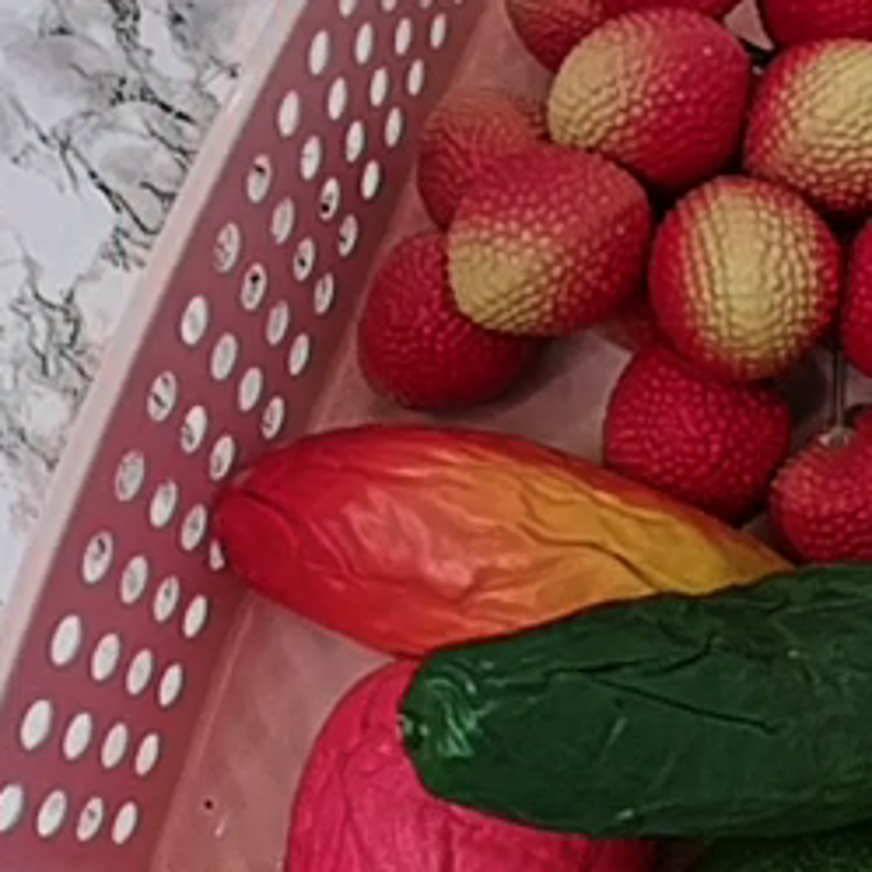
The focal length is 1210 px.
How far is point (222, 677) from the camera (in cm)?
24.7
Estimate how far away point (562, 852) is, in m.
0.18
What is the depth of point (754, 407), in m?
0.23
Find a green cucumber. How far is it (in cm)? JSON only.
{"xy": [786, 691], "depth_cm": 16.3}
